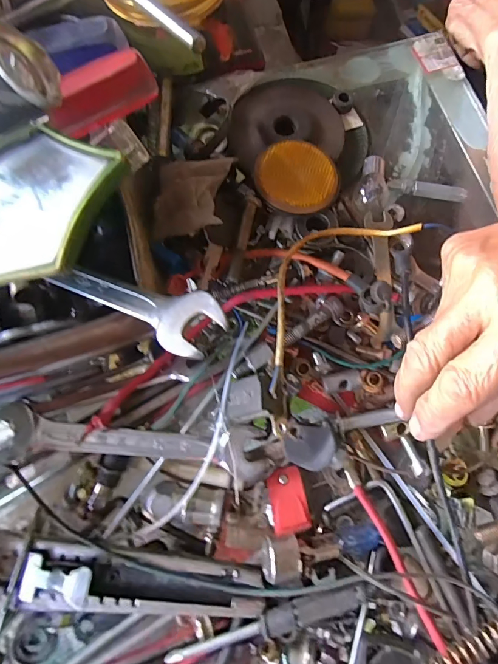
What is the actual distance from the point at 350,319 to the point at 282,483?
0.102 metres

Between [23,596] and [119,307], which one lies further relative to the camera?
[23,596]

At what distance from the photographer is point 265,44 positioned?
40.1cm

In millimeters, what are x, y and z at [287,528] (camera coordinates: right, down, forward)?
(22, 100, 211)

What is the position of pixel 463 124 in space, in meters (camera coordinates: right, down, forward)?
(0.169, -0.163, 0.259)

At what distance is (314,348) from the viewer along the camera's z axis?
0.744ft

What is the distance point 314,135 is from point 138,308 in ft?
0.562

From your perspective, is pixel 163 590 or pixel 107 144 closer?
pixel 107 144

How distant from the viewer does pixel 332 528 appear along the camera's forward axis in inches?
8.48

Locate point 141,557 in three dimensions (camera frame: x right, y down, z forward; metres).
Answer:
(-0.050, 0.109, 0.211)

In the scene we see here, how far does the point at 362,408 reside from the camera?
227mm

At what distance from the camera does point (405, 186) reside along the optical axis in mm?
240

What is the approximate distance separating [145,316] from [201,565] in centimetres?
12.6

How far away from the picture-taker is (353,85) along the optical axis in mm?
269

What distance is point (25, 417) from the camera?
229 millimetres

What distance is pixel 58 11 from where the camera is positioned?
0.712 ft

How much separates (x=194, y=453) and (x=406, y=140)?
0.259m

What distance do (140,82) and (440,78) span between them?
0.236 meters

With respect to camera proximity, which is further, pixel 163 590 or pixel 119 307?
pixel 163 590

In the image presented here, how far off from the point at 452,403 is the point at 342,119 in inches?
8.32

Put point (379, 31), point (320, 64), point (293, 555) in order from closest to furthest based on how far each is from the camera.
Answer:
point (293, 555)
point (320, 64)
point (379, 31)

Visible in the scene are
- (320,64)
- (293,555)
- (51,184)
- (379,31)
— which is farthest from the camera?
(379,31)

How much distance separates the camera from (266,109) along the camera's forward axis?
9.86 inches
